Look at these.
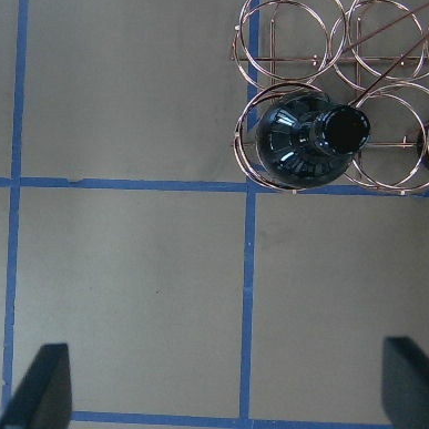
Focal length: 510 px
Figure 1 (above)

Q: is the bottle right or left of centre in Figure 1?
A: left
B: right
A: B
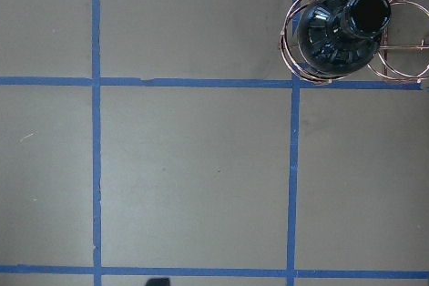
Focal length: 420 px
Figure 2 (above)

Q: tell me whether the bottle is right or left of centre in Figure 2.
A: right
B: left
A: A
